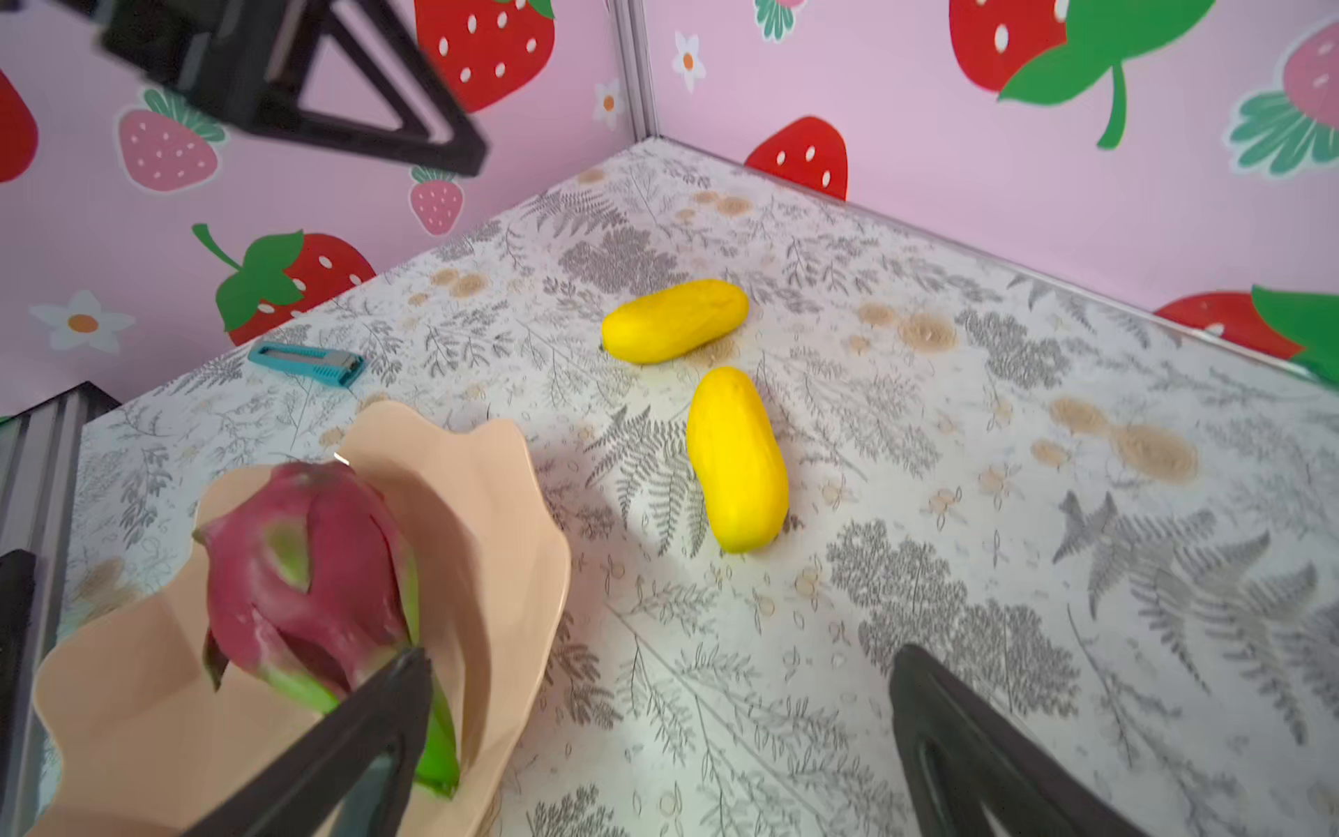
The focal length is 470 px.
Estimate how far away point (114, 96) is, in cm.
40.8
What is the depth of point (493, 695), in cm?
21.8
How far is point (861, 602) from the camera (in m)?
0.255
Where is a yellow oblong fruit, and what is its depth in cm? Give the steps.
Location: (736, 460)
Opposite edges: (710, 372), (763, 546)
Apparent size = sqrt((763 - 710)^2 + (546 - 372)^2) = 182 px
Real size: about 10.8 cm
Distance = focal length * real size / apparent size = 470 * 10.8 / 182 = 27.9 cm
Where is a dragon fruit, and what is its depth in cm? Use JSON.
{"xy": [314, 573], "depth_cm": 21.4}
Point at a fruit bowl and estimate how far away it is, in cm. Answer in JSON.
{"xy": [160, 742], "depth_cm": 23.0}
